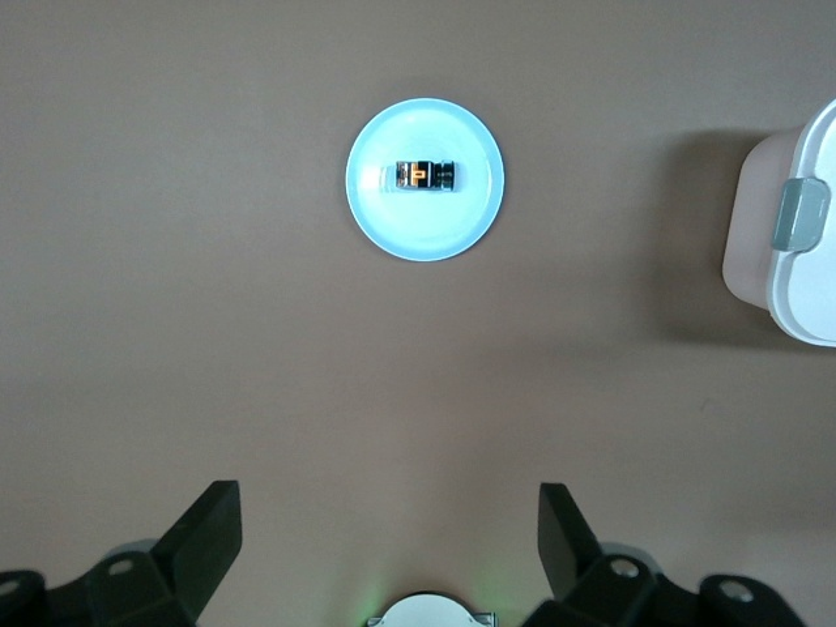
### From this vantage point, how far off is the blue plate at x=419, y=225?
about 0.613m

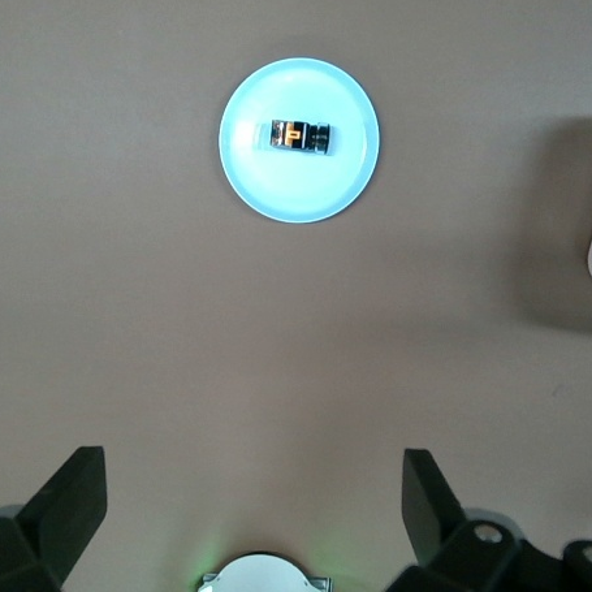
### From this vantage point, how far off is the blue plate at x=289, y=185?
about 0.604m

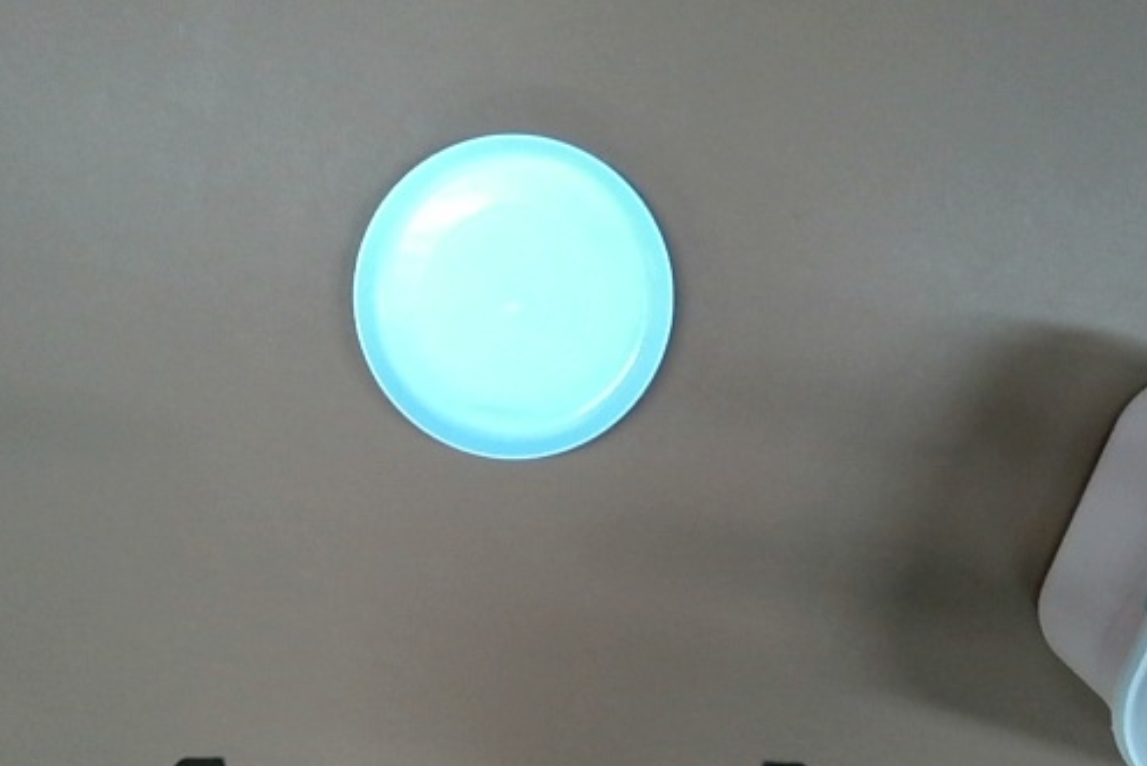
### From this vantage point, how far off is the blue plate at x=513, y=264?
about 0.526m

